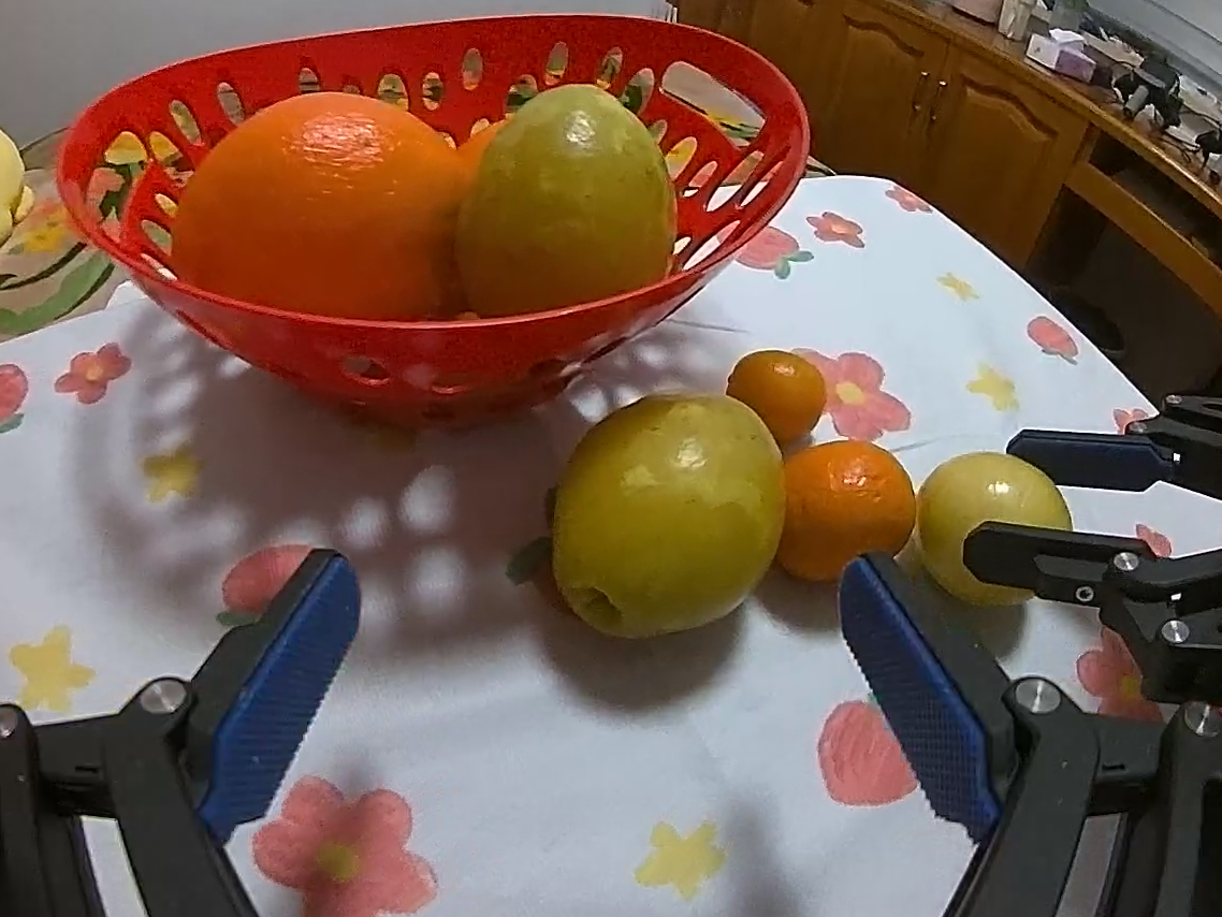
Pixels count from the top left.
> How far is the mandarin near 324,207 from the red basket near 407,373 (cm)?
5.1cm
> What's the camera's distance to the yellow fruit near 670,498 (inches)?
5.6in
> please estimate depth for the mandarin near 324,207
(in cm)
15.2cm
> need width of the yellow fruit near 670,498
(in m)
0.053m
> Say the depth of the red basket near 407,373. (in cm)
14.1cm
